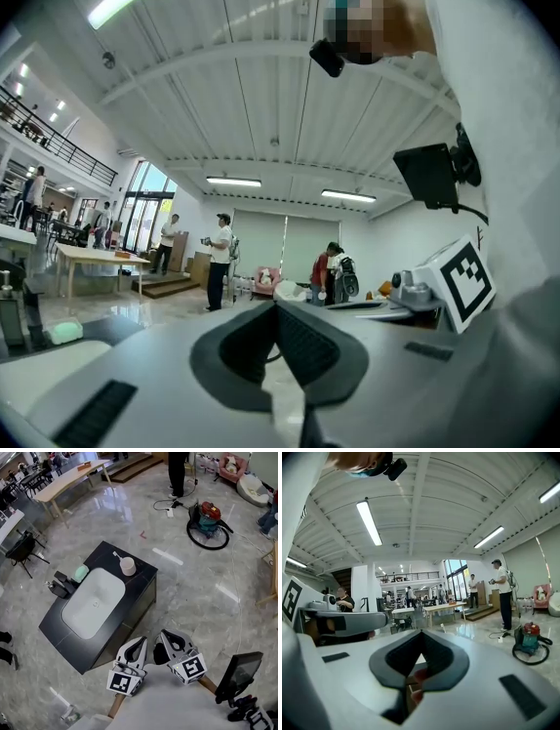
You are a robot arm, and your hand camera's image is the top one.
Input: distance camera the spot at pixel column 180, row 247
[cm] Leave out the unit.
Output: 380.9
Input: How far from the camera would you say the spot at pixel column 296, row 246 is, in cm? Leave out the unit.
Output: 419.4
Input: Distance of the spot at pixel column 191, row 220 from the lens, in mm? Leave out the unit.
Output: 4148
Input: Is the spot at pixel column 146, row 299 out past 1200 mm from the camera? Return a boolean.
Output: true
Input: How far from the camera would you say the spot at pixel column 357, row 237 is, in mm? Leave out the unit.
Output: 4186
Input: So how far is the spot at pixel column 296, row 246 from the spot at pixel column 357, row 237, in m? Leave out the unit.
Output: 1.902
